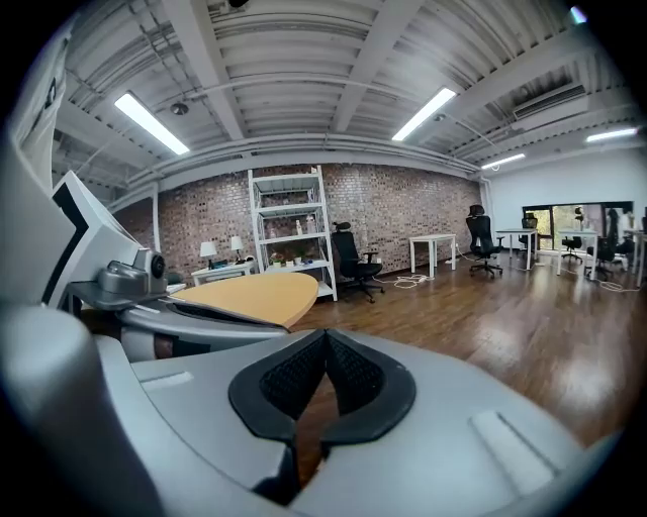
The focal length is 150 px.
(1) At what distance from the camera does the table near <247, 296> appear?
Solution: Estimated at 0.65 metres.
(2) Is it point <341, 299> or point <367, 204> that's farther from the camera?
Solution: The farther one is point <367, 204>.
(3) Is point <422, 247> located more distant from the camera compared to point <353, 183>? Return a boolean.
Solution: True
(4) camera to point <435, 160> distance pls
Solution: Roughly 2.74 metres.
